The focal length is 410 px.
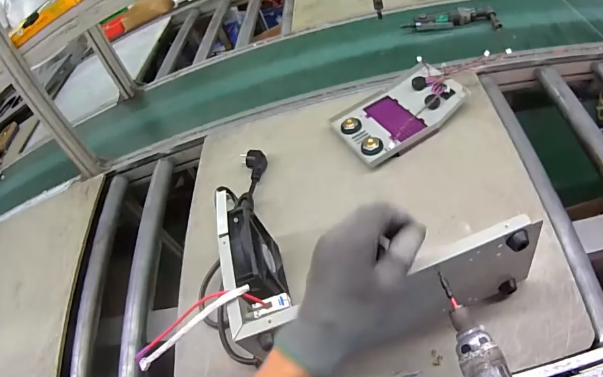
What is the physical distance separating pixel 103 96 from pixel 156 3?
0.554m

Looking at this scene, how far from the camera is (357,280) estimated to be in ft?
0.987

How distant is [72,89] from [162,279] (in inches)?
41.61

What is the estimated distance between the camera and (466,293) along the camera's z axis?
473 mm

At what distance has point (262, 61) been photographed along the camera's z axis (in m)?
1.099

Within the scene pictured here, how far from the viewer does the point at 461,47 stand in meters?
0.836

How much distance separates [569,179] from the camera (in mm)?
1623

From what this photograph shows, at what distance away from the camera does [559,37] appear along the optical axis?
2.557 feet

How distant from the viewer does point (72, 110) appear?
4.666 ft

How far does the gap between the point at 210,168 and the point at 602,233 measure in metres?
0.837

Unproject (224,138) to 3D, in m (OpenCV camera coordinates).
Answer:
(-0.169, -0.108, 0.865)

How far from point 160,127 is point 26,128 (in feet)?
2.465

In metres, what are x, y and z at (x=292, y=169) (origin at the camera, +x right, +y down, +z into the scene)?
(-0.018, -0.034, 0.741)

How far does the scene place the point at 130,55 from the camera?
4.977 ft

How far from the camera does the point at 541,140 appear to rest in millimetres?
1632

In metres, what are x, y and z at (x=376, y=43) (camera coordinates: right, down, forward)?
(0.169, -0.358, 0.948)
